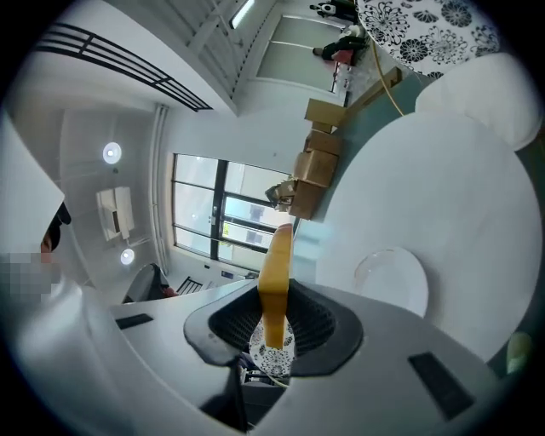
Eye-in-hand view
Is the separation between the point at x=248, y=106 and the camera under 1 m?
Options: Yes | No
No
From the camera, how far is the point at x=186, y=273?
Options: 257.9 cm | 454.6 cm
454.6 cm
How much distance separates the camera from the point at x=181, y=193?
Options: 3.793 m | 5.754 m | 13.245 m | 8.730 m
3.793 m
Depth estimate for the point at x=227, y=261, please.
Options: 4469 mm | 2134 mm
4469 mm
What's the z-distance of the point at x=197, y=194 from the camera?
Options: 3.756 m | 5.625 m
3.756 m
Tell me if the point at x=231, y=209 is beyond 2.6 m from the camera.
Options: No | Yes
Yes
